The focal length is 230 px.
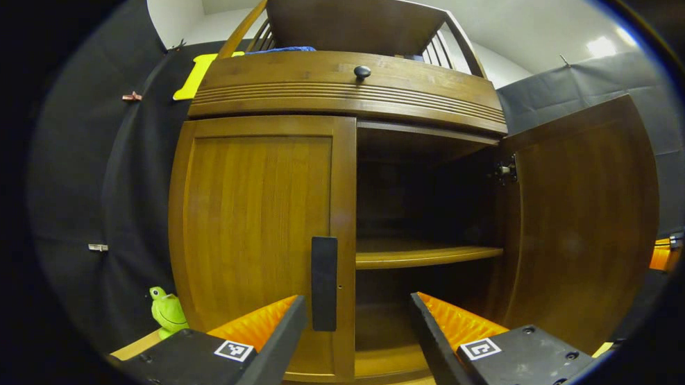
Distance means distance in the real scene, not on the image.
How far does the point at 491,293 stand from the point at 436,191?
0.39 m

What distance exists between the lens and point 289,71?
306 millimetres

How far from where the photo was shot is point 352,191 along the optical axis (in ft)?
0.96

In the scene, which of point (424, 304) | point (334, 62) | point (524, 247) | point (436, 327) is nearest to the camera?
point (436, 327)

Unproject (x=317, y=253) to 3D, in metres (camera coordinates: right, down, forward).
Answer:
(-0.030, 0.082, 0.252)

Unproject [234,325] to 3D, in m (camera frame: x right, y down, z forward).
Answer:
(-0.062, 0.085, 0.093)

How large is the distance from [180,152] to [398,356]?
638mm

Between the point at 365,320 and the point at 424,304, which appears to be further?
the point at 365,320

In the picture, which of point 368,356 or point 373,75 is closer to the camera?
point 373,75

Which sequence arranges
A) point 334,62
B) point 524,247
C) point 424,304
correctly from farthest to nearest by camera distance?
point 334,62 → point 524,247 → point 424,304

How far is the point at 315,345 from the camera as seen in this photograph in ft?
0.87

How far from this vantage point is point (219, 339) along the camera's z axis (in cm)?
7.0

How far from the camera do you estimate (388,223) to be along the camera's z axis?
0.65m

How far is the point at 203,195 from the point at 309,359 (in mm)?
337

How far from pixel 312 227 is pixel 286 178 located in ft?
0.27

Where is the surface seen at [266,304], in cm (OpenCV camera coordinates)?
(-11.1, 18.1, 26.9)

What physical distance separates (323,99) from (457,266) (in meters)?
0.50

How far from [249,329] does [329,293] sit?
0.17 m

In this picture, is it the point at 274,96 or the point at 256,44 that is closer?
the point at 274,96

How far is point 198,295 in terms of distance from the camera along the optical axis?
25.4 cm

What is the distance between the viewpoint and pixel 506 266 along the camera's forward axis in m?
0.29

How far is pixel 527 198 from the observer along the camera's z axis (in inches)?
10.31

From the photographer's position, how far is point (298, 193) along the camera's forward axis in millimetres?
289
